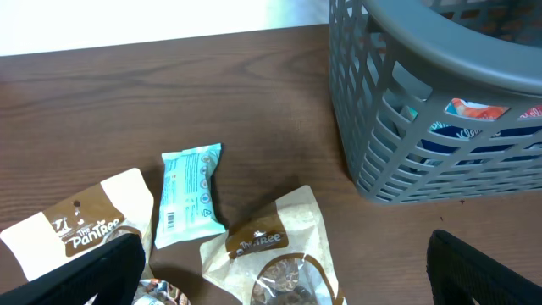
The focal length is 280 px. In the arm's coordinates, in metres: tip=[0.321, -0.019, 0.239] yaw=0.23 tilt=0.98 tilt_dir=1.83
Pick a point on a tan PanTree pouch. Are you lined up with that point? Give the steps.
Tan PanTree pouch: at (268, 263)
Going straight down, the gripper lands at: (281, 291)
Error right in the picture ≈ -0.013 m
Error up in the picture ≈ 0.026 m
Picture right, in the arm's axes = (cos(yaw), sin(yaw)) = (cos(0.23), sin(0.23)) = (0.974, 0.228)
Picture up, in the arm's axes = (-sin(yaw), cos(yaw)) = (-0.228, 0.974)
Move = error right × picture right + error up × picture up = -0.013 × (0.974, 0.228) + 0.026 × (-0.228, 0.974) = (-0.019, 0.022) m
Goal = tip + move = (0.321, -0.019) + (-0.019, 0.022) = (0.302, 0.003) m
Distance to move = √((-0.019)² + 0.022²) = 0.029 m
Lined up (within 0.02 m)? 0.029 ≥ 0.02, so no
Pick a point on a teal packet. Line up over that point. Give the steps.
Teal packet: at (189, 223)
Going straight down, the gripper lands at: (281, 291)
Error right in the picture ≈ -0.109 m
Error up in the picture ≈ 0.073 m
Picture right, in the arm's axes = (cos(yaw), sin(yaw)) = (cos(0.23), sin(0.23)) = (0.974, 0.228)
Picture up, in the arm's axes = (-sin(yaw), cos(yaw)) = (-0.228, 0.974)
Move = error right × picture right + error up × picture up = -0.109 × (0.974, 0.228) + 0.073 × (-0.228, 0.974) = (-0.123, 0.046) m
Goal = tip + move = (0.321, -0.019) + (-0.123, 0.046) = (0.198, 0.027) m
Distance to move = √((-0.123)² + 0.046²) = 0.131 m
Lined up to begin with (within 0.02 m)? 0.131 ≥ 0.02, so no
